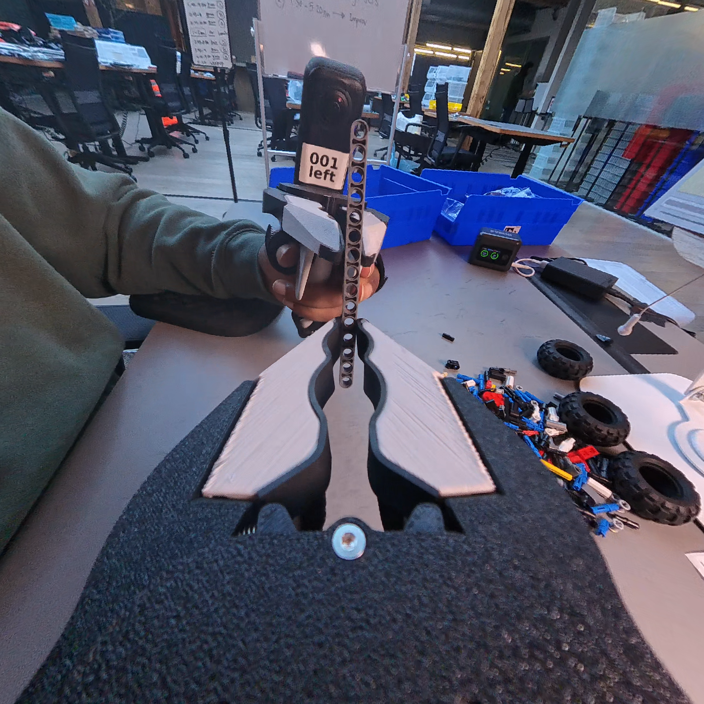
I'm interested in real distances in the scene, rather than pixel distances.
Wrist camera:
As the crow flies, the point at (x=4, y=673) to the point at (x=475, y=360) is 41.1 cm.
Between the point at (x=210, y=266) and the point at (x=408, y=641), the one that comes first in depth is the point at (x=408, y=641).
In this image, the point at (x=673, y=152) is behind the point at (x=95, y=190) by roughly 313.9 cm.
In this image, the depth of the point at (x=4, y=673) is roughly 14.6 cm.
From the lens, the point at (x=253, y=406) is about 8.5 cm away.
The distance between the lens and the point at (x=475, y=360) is 35.7 cm.
